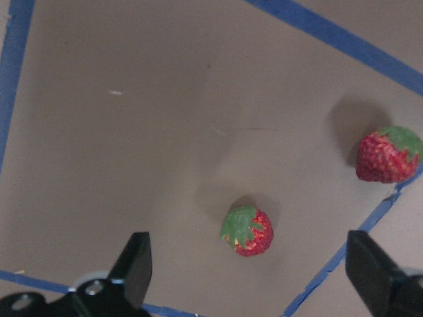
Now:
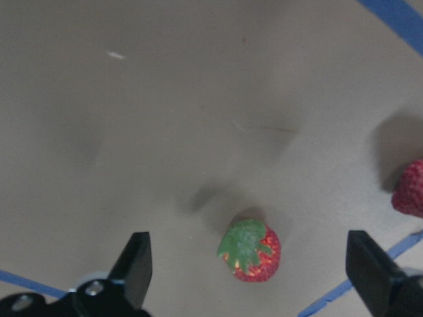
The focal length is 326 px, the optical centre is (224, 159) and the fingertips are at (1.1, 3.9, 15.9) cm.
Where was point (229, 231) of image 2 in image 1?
[227, 217]
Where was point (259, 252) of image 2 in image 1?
[252, 229]
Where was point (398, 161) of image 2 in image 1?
[353, 138]
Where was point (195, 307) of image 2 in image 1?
[205, 290]
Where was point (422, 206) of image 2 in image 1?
[374, 170]
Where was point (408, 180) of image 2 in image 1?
[361, 152]
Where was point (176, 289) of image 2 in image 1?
[186, 274]
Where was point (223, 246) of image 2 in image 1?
[224, 229]
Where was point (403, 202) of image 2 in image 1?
[362, 171]
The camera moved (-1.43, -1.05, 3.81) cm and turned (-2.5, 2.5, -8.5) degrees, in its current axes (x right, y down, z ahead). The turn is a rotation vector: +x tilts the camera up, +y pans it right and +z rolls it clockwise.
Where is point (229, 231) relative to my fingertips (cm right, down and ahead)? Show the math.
Same point in image 1: (227, 217)
Lens distortion: small
Corrected for the turn = (227, 217) rotated by (2.5, -2.5, 8.5) degrees = (205, 201)
Shift in y = 201 - 231 = -30 px
Pixels from centre = 201 - 159 = 42 px
Depth = (focal length * move down - pixels from centre * move ahead) / shift = (326 * (-1.05) - 42 * 3.81) / (-30) = (-342.3 - 160.02) / (-30) = -502.32 / (-30) = 16.7 cm
Right of the camera = (x - centre x) * depth / focal length = (229 - 224) * 16.7 / 326 = 0.3 cm
Down from the camera = (y - centre y) * depth / focal length = (231 - 159) * 16.7 / 326 = 3.7 cm
Offset = (right, down, depth) - fingertips = (0.3, 3.7, 16.7) - (1.1, 3.9, 15.9) = (-0.8, -0.2, 0.8) cm
If I closed now, would that point be between the fingertips? maybe
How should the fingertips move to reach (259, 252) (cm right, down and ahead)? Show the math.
Same point in image 1: (252, 229)
Lens distortion: small
Corrected for the turn = (252, 229) rotated by (2.5, -2.5, 8.5) degrees = (228, 216)
Shift in y = 216 - 252 = -36 px
Pixels from centre = 216 - 159 = 57 px
Depth = (focal length * move down - pixels from centre * move ahead) / shift = (326 * (-1.05) - 57 * 3.81) / (-36) = (-342.3 - 217.17) / (-36) = -559.47 / (-36) = 15.5 cm
Right of the camera = (x - centre x) * depth / focal length = (259 - 224) * 15.5 / 326 = 1.7 cm
Down from the camera = (y - centre y) * depth / focal length = (252 - 159) * 15.5 / 326 = 4.4 cm
Offset = (right, down, depth) - fingertips = (1.7, 4.4, 15.5) - (1.1, 3.9, 15.9) = (0.6, 0.5, -0.4) cm
If I closed now, would that point be between the fingertips? yes
